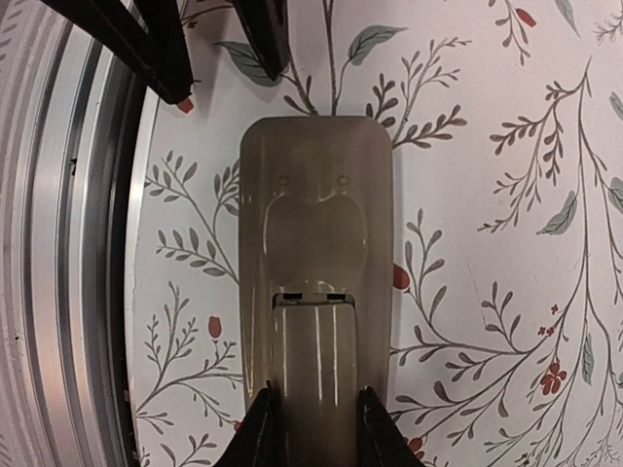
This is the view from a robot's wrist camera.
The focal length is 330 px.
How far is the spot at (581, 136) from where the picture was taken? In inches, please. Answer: 4.3 in.
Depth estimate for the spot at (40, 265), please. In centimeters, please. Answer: 12.4 cm.
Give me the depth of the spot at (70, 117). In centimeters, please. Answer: 12.2 cm.
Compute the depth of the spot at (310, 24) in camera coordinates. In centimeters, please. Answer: 11.5 cm.
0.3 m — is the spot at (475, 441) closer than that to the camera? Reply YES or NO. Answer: YES.
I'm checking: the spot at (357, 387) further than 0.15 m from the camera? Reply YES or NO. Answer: NO.
